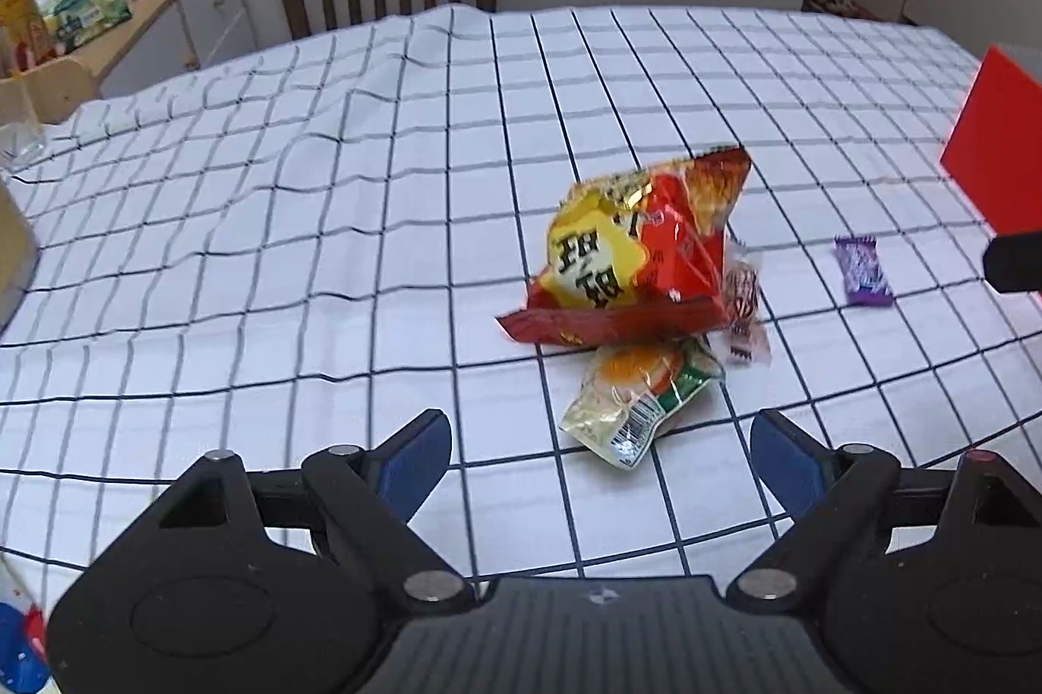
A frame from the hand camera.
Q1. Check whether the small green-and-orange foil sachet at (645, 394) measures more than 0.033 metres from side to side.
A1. Yes.

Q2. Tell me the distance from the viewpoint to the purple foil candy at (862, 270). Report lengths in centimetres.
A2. Roughly 28.2 centimetres.

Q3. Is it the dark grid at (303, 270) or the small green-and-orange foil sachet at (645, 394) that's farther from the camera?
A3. The dark grid.

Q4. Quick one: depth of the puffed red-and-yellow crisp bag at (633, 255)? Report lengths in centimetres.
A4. Roughly 20.0 centimetres.

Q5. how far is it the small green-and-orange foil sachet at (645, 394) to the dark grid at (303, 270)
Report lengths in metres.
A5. Roughly 0.188 metres.

